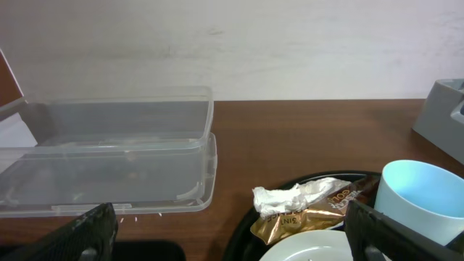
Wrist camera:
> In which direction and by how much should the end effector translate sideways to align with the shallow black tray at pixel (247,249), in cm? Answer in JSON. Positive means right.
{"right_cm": 1.7}
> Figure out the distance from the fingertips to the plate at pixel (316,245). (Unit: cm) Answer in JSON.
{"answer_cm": 20.1}
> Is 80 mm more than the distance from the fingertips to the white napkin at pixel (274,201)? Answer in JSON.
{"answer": false}
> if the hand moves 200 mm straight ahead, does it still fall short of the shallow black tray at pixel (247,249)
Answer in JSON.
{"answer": false}
